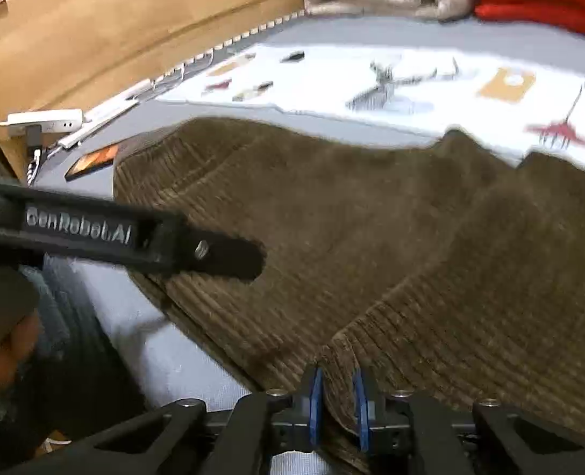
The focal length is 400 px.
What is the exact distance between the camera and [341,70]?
2.083 ft

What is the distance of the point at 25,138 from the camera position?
0.776 metres

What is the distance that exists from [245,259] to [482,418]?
107 mm

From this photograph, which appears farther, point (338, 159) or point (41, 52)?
point (41, 52)

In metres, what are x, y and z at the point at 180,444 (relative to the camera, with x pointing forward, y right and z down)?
(0.072, -0.024, 0.041)

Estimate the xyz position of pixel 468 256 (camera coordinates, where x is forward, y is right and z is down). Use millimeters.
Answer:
(204, 95, 9)

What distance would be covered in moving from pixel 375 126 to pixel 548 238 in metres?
0.280

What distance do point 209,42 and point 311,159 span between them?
872mm

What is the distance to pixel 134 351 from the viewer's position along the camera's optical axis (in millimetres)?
271

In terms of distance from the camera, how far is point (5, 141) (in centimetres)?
73.1

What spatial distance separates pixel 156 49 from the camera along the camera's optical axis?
0.952 metres

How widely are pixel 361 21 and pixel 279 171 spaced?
788 millimetres

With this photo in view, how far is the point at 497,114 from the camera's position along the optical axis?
40.6cm

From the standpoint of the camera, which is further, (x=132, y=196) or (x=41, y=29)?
(x=41, y=29)

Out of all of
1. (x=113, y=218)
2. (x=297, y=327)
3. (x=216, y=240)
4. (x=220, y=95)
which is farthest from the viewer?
(x=220, y=95)

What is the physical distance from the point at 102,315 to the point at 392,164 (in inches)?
10.86

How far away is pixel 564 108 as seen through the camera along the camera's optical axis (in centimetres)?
39.0

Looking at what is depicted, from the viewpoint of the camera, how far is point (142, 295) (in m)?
0.312

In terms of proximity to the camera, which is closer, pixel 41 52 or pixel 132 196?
pixel 132 196

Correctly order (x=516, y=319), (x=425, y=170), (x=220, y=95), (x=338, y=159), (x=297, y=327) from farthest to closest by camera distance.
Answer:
(x=220, y=95)
(x=338, y=159)
(x=425, y=170)
(x=297, y=327)
(x=516, y=319)

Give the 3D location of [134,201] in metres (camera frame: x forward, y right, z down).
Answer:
(0.361, -0.149, -0.037)

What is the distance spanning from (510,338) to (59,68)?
103.3cm

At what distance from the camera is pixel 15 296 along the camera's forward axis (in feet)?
0.429
